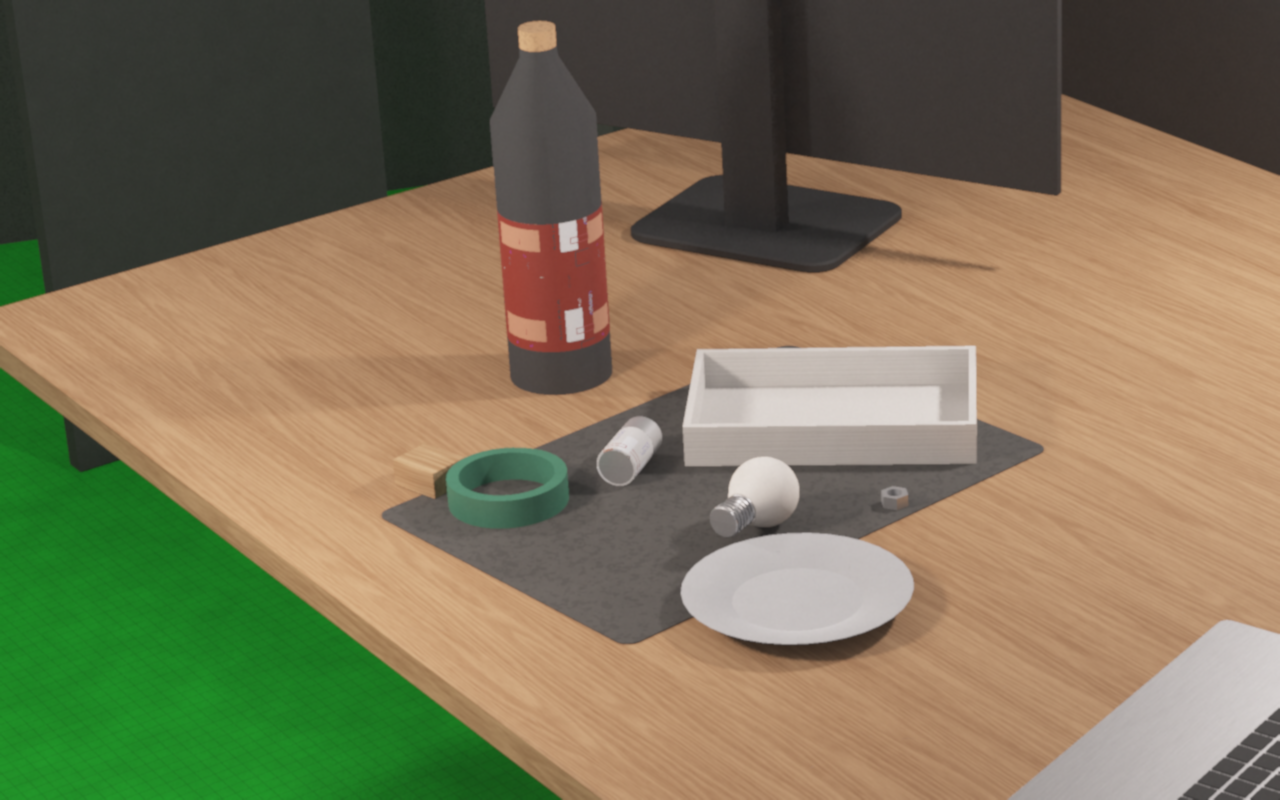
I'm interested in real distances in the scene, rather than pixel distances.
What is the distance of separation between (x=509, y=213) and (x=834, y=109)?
0.413m

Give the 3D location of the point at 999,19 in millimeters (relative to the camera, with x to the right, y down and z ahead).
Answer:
(314, -333, 2795)

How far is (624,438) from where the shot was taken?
253.7 centimetres

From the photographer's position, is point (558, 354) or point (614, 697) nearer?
point (614, 697)

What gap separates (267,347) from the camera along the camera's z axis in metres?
2.826

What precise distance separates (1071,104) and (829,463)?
0.860m

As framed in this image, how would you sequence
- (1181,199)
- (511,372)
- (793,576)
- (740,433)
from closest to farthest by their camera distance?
(793,576), (740,433), (511,372), (1181,199)

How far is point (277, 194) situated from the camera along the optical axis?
427.2 centimetres

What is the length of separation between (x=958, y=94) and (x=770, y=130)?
188mm

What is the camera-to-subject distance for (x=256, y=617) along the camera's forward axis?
3.851m

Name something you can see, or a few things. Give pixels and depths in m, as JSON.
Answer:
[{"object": "nut", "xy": [894, 498], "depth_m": 2.466}]

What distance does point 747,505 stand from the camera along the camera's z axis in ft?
7.930

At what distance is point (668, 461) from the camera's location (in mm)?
2570

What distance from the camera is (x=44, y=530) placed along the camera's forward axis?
4.095m

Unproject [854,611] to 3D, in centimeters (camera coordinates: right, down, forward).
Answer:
(15.6, 15.3, 231.9)

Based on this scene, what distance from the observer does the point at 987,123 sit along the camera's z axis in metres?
2.843

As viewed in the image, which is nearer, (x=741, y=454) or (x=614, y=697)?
(x=614, y=697)

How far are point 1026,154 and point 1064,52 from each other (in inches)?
18.86
